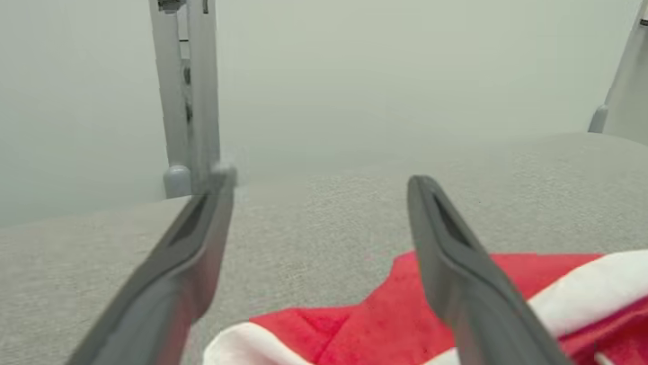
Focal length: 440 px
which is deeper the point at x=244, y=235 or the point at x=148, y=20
the point at x=148, y=20
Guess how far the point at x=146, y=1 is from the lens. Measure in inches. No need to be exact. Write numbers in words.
twenty-one inches
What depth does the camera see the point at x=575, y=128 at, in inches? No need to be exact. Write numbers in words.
forty inches
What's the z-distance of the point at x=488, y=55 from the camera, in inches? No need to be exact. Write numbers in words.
thirty-one inches
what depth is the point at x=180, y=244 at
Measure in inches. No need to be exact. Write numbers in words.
three inches
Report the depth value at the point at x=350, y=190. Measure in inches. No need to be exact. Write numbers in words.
sixteen inches
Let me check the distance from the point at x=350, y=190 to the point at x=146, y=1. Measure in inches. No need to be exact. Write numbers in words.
fifteen inches
